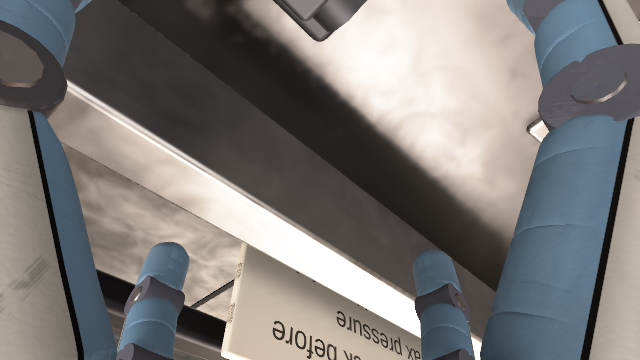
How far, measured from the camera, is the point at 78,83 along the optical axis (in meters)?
0.270

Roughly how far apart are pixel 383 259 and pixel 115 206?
0.377 metres

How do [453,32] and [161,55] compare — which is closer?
[161,55]

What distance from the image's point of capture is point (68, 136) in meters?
0.294

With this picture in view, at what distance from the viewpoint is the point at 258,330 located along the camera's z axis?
1.426ft

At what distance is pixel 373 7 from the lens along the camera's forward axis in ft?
1.411

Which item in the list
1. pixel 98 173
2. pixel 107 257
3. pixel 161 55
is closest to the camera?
pixel 161 55

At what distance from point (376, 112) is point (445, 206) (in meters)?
0.233

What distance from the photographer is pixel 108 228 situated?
0.580 metres

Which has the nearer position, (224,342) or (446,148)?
(224,342)

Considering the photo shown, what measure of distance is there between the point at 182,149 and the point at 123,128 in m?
0.044

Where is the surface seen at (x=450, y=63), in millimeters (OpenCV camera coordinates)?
(160, -143, 476)

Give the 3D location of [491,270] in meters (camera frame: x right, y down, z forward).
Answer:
(0.350, 0.185, 0.792)

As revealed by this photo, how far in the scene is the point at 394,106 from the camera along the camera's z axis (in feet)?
1.706

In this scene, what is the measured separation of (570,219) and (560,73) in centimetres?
3.0

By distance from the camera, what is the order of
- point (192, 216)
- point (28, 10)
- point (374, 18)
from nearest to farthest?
1. point (28, 10)
2. point (374, 18)
3. point (192, 216)

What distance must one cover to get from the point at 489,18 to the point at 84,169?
52.4 cm

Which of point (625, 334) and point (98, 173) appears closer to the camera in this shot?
point (625, 334)

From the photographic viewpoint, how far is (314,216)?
0.397m

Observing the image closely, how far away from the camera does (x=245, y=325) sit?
425 mm

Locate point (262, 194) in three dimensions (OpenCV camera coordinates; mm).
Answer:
(-53, 13, 354)

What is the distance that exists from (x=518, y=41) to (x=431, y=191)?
0.849 feet

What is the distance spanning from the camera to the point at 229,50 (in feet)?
1.532
